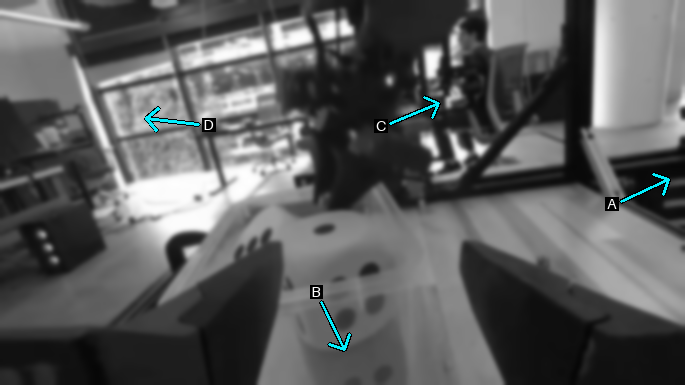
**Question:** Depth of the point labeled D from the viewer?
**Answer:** 15ft from the camera.

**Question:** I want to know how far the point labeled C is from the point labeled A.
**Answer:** About 6ft.

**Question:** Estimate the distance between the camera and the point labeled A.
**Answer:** Looks like 2ft.

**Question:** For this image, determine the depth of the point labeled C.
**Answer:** 8ft or so.

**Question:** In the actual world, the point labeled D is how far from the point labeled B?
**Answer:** Close to 17ft.

